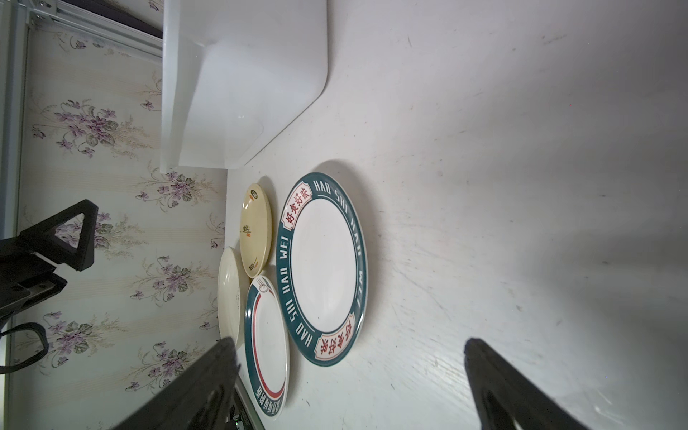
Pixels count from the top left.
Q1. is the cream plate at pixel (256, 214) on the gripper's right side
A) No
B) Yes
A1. A

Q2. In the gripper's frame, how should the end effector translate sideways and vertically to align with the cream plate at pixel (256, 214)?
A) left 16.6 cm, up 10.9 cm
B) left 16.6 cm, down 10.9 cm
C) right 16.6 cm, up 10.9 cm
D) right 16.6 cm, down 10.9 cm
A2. B

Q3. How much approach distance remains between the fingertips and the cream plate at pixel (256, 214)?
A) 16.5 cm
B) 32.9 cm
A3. B

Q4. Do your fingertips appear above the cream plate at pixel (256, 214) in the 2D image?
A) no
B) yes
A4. A

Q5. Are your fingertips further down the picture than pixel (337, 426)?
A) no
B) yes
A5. A

